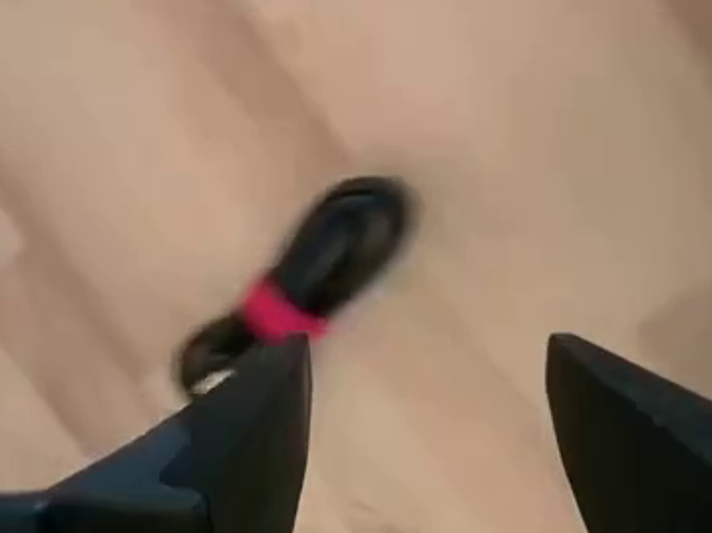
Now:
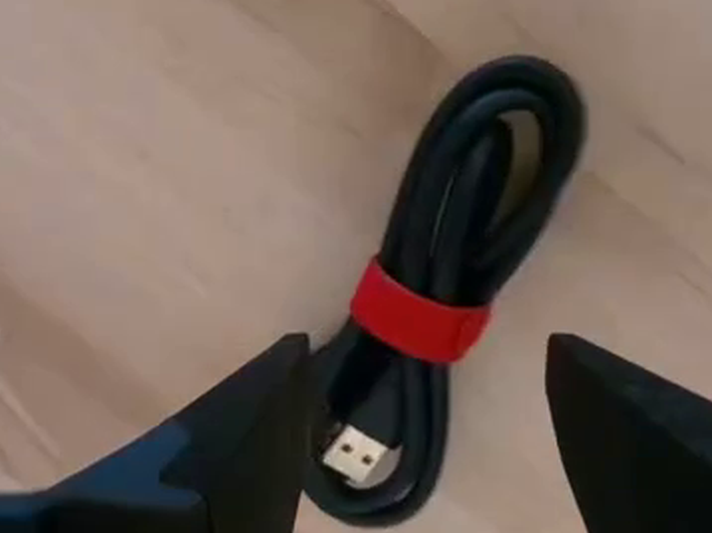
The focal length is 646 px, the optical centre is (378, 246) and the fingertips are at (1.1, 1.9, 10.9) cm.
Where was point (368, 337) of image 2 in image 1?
[253, 318]
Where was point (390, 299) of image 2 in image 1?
[271, 300]
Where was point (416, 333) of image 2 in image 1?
[281, 323]
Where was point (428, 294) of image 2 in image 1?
[294, 302]
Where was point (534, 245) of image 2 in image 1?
[368, 291]
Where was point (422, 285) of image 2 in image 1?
[293, 296]
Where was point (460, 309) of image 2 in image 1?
[309, 314]
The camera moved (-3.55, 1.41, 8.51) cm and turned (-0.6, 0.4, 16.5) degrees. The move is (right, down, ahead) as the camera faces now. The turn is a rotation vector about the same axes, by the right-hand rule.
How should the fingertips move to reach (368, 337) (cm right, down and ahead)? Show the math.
Same point in image 1: (253, 318)
Lens distortion: small
Without the rotation = (253, 318) rotated by (0.6, -0.4, -16.5) degrees = (273, 344)
Shift in x = 273 - 368 = -95 px
Pixels from centre = 273 - 378 = -105 px
Depth = (focal length * move right - pixels from centre * move ahead) / shift = (646 * (-3.55) - (-105) * 8.51) / (-95) = (-2293.3 - (-893.55)) / (-95) = -1399.75 / (-95) = 14.7 cm
Right of the camera = (x - centre x) * depth / focal length = (368 - 378) * 14.7 / 646 = -0.2 cm
Down from the camera = (y - centre y) * depth / focal length = (337 - 246) * 14.7 / 646 = 2.1 cm
Offset = (right, down, depth) - fingertips = (-0.2, 2.1, 14.7) - (1.1, 1.9, 10.9) = (-1.3, 0.2, 3.8) cm
Between the fingers? no
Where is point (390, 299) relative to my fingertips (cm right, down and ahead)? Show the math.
Same point in image 1: (271, 300)
Lens distortion: small
Without the rotation = (271, 300) rotated by (0.6, -0.4, -16.5) degrees = (285, 322)
Shift in x = 285 - 390 = -105 px
Pixels from centre = 285 - 378 = -93 px
Depth = (focal length * move right - pixels from centre * move ahead) / shift = (646 * (-3.55) - (-93) * 8.51) / (-105) = (-2293.3 - (-791.43)) / (-105) = -1501.87 / (-105) = 14.3 cm
Right of the camera = (x - centre x) * depth / focal length = (390 - 378) * 14.3 / 646 = 0.3 cm
Down from the camera = (y - centre y) * depth / focal length = (299 - 246) * 14.3 / 646 = 1.2 cm
Offset = (right, down, depth) - fingertips = (0.3, 1.2, 14.3) - (1.1, 1.9, 10.9) = (-0.8, -0.7, 3.4) cm
Between the fingers? no
